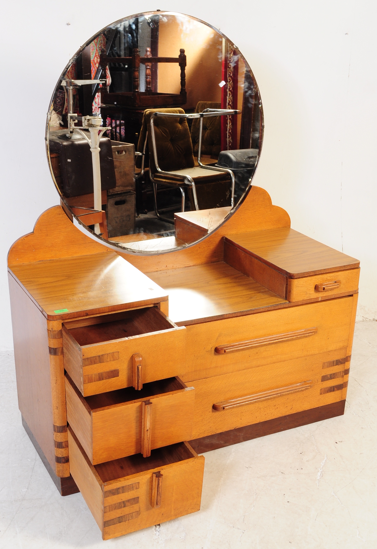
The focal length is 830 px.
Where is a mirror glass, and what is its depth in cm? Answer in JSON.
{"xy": [154, 133], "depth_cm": 261.4}
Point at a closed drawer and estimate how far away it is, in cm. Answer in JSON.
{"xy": [267, 337], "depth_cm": 258.3}
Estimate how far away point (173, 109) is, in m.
2.624
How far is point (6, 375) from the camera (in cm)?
297.2
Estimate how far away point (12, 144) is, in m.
2.734
